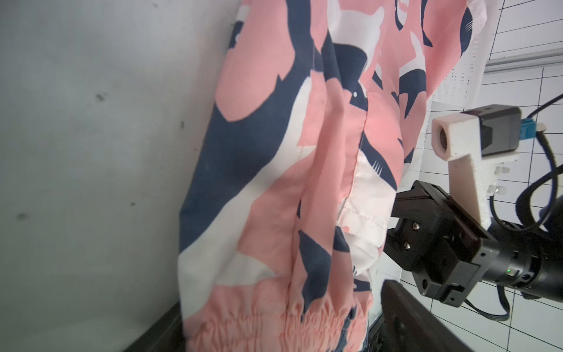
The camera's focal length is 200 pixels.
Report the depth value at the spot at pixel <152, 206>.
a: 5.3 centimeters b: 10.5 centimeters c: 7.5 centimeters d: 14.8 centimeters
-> c
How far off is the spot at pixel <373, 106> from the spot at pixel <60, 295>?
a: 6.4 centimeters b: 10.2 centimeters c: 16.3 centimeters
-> c
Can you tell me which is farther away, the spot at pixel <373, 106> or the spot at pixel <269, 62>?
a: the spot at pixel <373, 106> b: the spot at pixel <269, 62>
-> a
